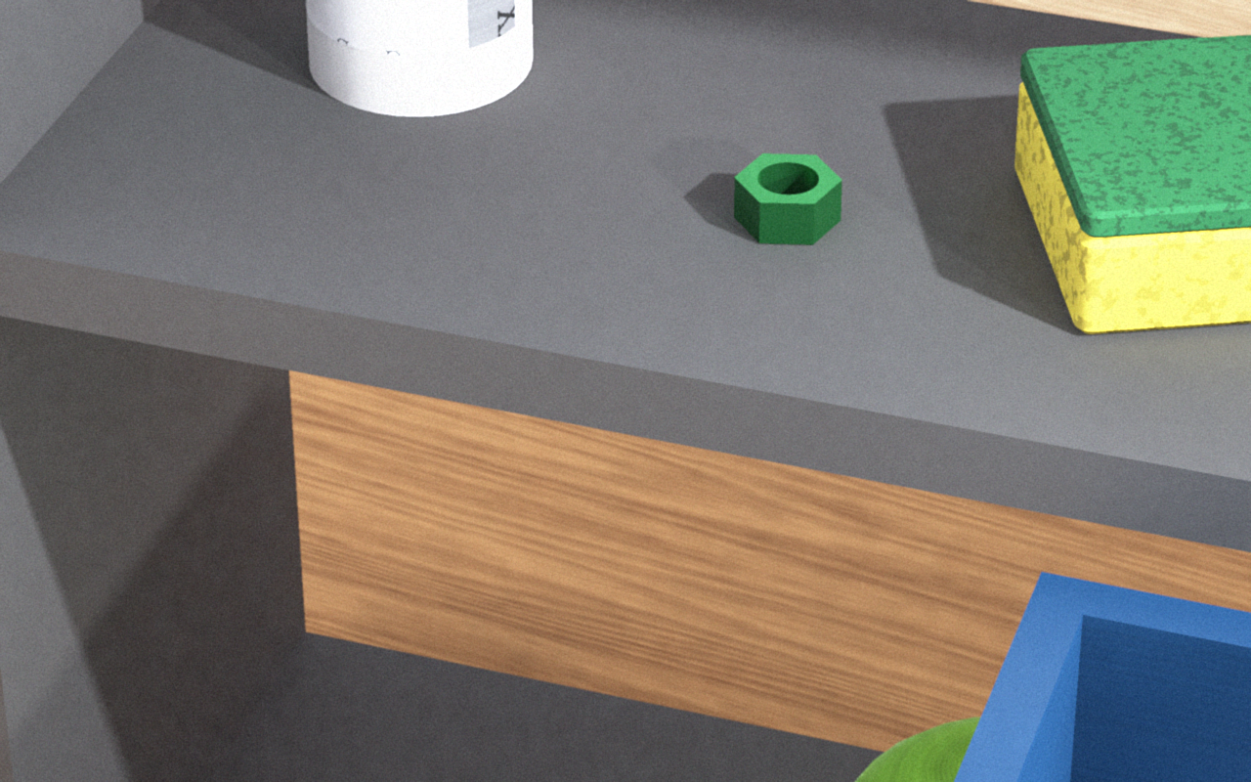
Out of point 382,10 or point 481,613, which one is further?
point 481,613

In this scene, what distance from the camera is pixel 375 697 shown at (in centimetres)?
106.2

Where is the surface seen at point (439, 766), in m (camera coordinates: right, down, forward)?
(-0.048, 0.097, 1.038)

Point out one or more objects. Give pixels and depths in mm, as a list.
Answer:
- nut [788, 198]: 823 mm

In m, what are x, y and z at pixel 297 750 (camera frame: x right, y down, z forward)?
(-0.085, 0.093, 1.044)

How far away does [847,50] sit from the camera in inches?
35.17

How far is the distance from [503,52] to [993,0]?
7.119 feet

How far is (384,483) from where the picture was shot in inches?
46.01

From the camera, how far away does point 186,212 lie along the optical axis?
0.839m

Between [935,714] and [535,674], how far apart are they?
109mm

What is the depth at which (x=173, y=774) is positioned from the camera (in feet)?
3.311

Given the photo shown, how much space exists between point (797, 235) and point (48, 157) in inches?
6.38

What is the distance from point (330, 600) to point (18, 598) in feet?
0.764

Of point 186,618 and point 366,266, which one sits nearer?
point 366,266

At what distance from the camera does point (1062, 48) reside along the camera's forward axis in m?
0.835

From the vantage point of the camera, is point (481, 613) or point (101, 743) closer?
point (101, 743)

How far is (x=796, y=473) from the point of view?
117.2cm

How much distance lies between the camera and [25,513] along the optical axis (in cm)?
89.2
